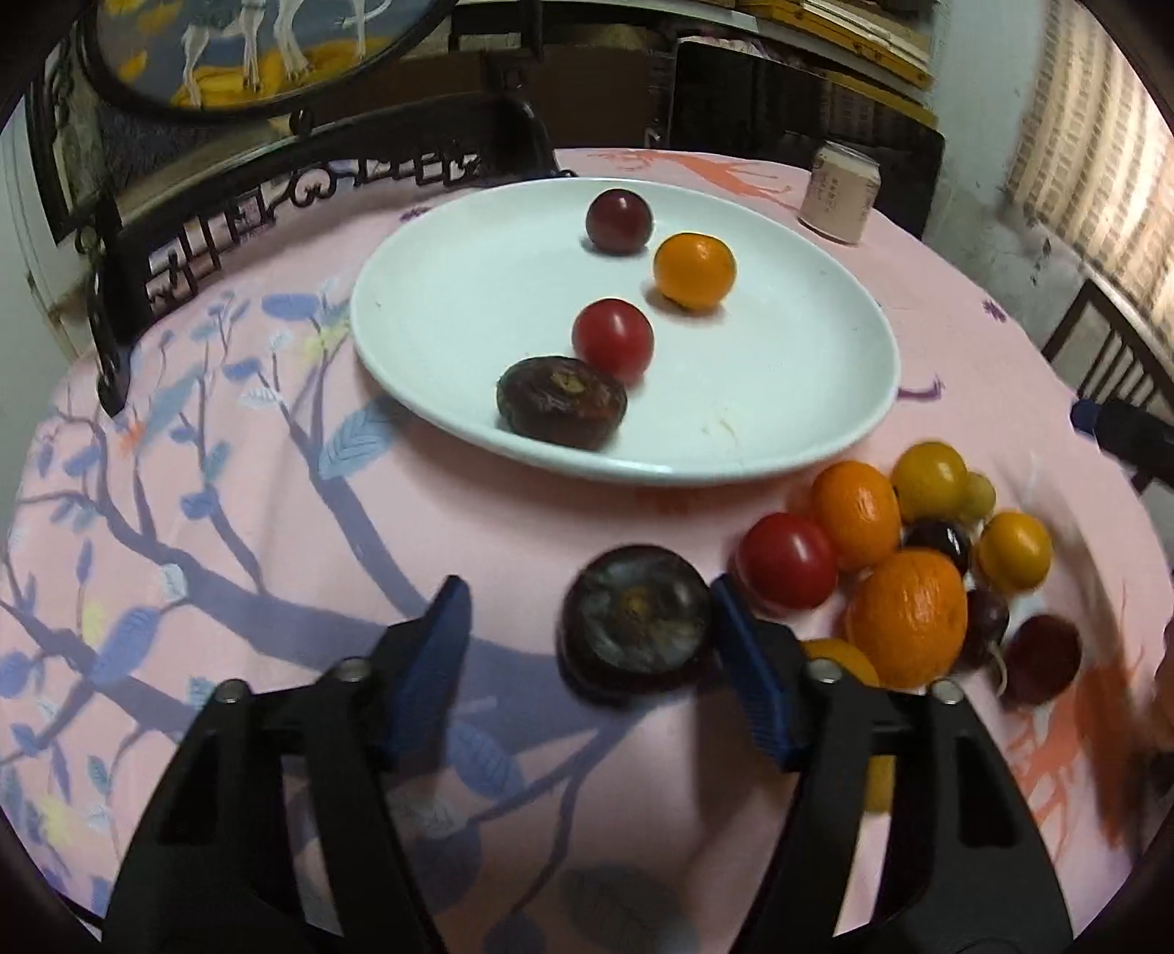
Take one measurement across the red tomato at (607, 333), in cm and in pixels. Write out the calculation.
Real size ≈ 3.1 cm
Endpoints: (577, 316), (651, 359)
Apparent size = sqrt((651 - 577)^2 + (359 - 316)^2) = 86 px
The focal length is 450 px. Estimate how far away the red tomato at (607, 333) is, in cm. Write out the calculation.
Distance = focal length * real size / apparent size = 450 * 3.1 / 86 = 16.2 cm
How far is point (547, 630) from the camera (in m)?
0.12
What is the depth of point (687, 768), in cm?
9.9
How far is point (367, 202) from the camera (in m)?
0.30
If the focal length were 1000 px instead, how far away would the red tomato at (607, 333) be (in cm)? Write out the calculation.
Distance = focal length * real size / apparent size = 1000 * 3.1 / 86 = 36.0 cm
